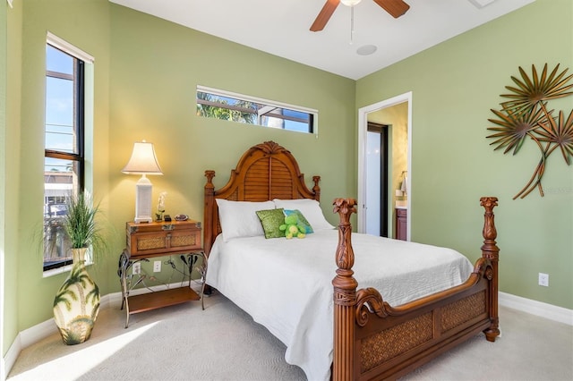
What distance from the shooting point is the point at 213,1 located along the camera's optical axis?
287cm

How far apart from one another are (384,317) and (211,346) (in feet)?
4.38

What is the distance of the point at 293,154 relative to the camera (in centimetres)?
418

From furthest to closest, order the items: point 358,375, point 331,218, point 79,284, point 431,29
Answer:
point 331,218, point 431,29, point 79,284, point 358,375

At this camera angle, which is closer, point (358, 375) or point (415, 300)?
point (358, 375)

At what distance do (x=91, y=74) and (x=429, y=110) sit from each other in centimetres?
387

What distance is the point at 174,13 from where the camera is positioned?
122 inches

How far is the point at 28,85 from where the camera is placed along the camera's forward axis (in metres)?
2.14

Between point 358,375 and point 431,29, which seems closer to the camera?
point 358,375

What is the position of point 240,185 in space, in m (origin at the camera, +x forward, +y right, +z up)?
(3.61, -0.58, 0.06)

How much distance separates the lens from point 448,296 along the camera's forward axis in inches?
76.2

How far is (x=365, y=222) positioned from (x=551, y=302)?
245cm

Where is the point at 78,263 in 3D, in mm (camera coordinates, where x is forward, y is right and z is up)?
(2260, -1647, -577)

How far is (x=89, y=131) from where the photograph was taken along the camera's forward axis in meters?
2.71

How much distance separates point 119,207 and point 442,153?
382 cm

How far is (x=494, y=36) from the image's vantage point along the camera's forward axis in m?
3.11

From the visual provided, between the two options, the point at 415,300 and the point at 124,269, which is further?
the point at 124,269

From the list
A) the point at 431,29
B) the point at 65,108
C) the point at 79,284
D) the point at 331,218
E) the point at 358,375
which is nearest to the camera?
the point at 358,375

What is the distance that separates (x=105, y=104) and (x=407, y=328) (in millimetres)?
3269

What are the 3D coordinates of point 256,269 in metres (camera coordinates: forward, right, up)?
(2.31, -0.24, -0.64)

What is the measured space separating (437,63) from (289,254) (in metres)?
3.17

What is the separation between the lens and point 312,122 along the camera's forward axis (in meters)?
4.44

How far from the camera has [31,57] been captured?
7.11 ft
